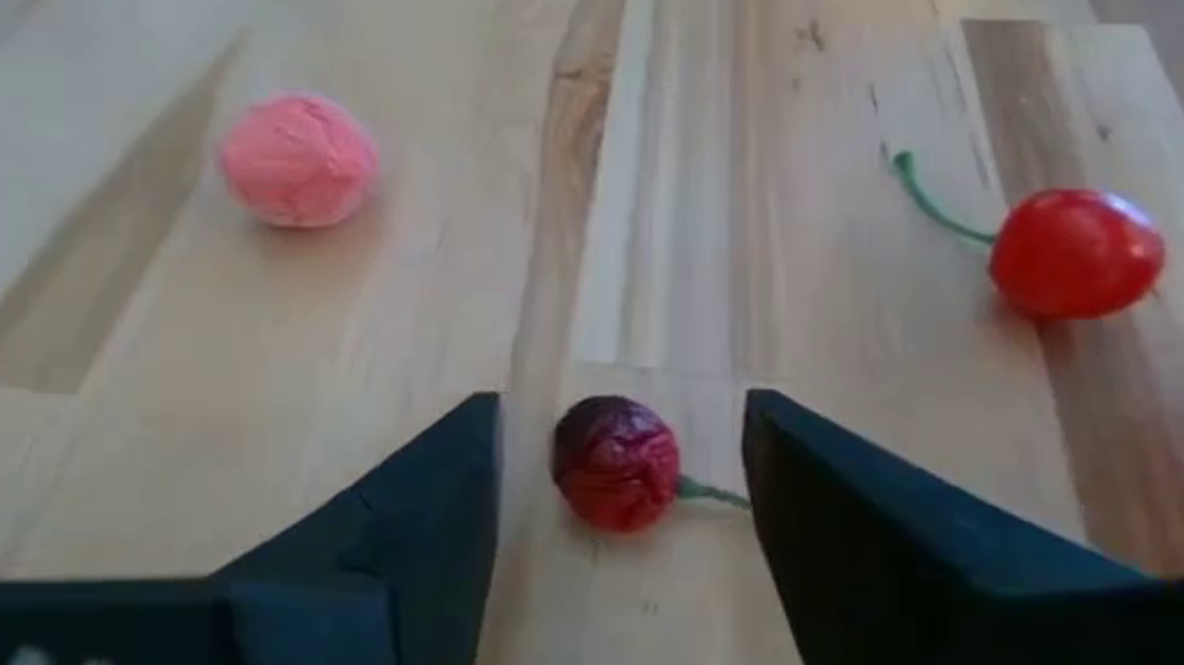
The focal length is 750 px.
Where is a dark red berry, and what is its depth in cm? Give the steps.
Pixel: (617, 464)
Edge pixels: (610, 397), (622, 533)
Size in the image = √((622 - 610)² + (533 - 397)²) = 137 px
Physical size ≈ 2.1 cm
Distance from the camera = focal length × physical size / size in the image = 750 × 2.1 / 137 = 11.5 cm
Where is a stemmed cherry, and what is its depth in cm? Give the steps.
Pixel: (1071, 253)
Edge pixels: (1010, 305), (1033, 193)
Size in the image = √((1033 - 1010)² + (305 - 193)²) = 114 px
Physical size ≈ 2.1 cm
Distance from the camera = focal length × physical size / size in the image = 750 × 2.1 / 114 = 13.8 cm
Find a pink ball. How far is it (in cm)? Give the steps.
Pixel: (297, 158)
Edge pixels: (248, 110), (351, 213)
Size in the image = √((351 - 248)² + (213 - 110)²) = 146 px
Physical size ≈ 2.8 cm
Distance from the camera = focal length × physical size / size in the image = 750 × 2.8 / 146 = 14.4 cm
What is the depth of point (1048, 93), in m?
0.177
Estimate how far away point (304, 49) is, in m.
0.205
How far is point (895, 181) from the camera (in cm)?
16.4
